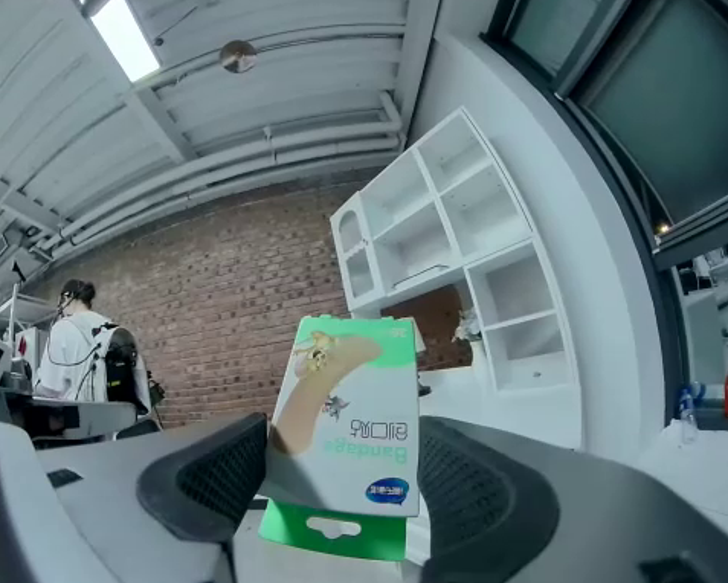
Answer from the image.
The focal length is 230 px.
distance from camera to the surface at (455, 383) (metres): 1.09
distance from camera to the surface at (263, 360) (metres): 1.47
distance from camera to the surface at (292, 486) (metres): 0.07
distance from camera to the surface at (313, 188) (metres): 1.85
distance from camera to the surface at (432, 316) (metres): 1.64
